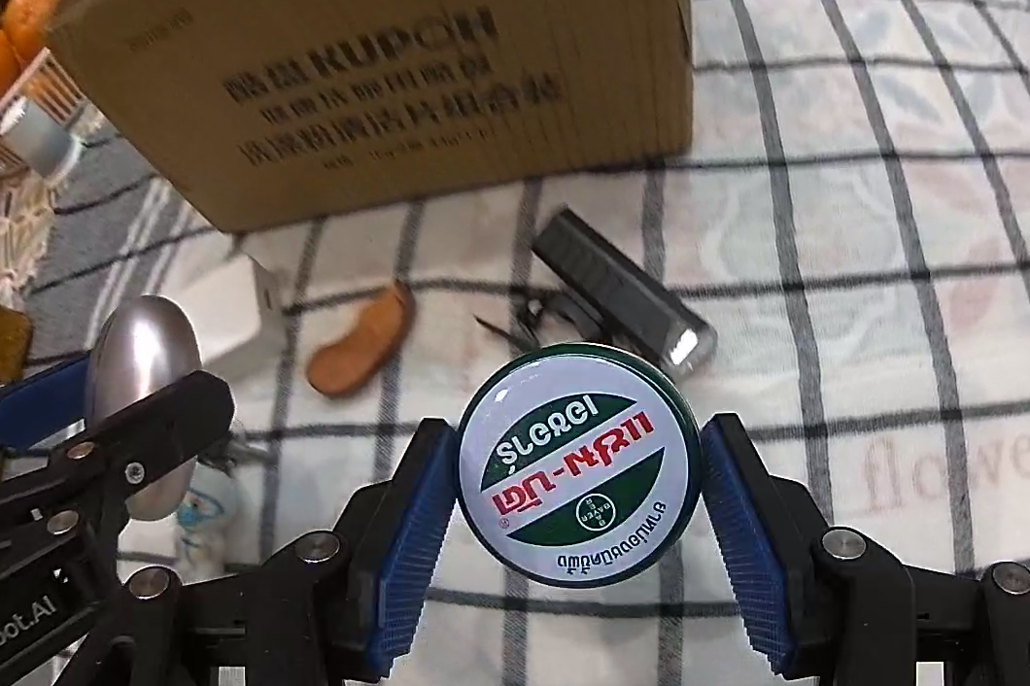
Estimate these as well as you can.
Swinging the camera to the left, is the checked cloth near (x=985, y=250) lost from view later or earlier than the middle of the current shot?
earlier
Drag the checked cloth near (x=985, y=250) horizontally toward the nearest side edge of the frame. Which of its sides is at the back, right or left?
left
